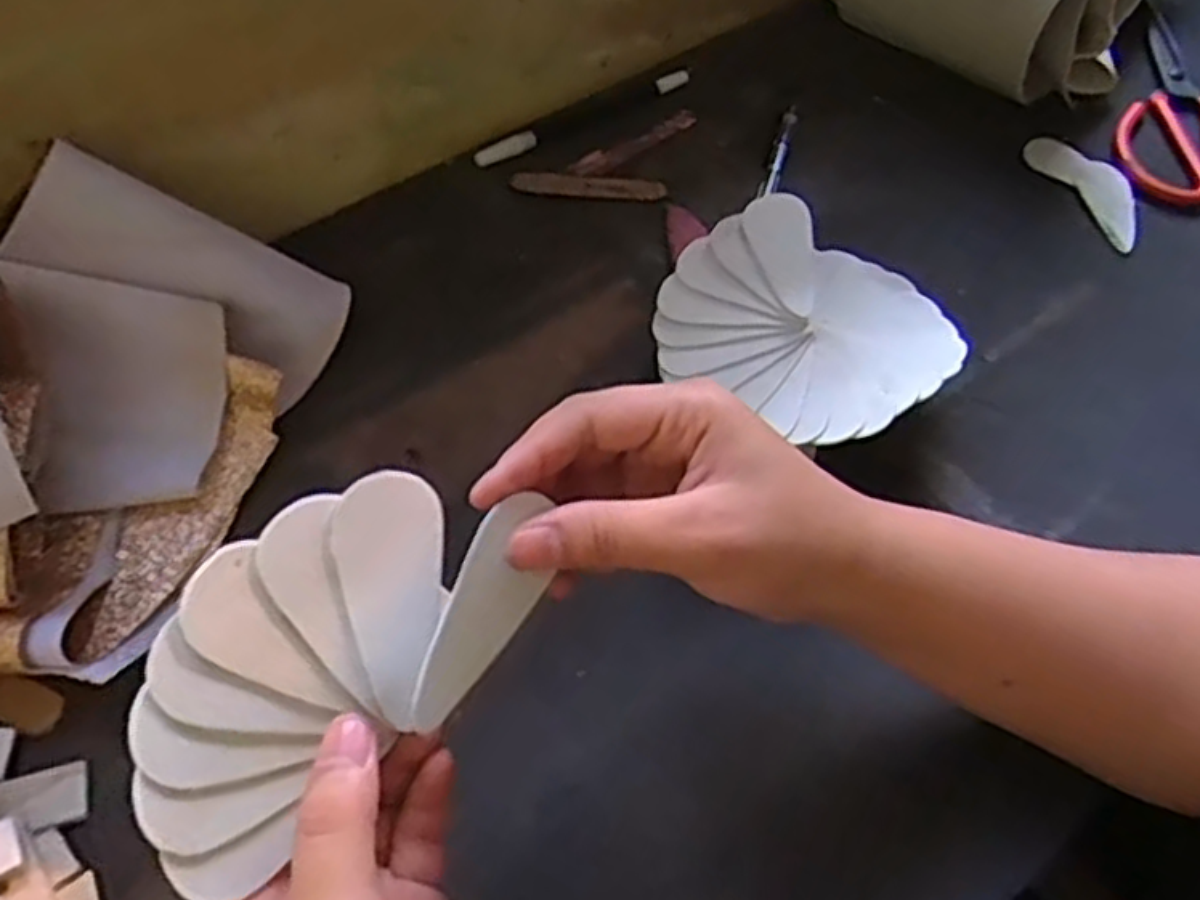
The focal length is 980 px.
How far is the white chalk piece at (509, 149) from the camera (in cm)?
57.1
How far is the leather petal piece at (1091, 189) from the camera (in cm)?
58.3
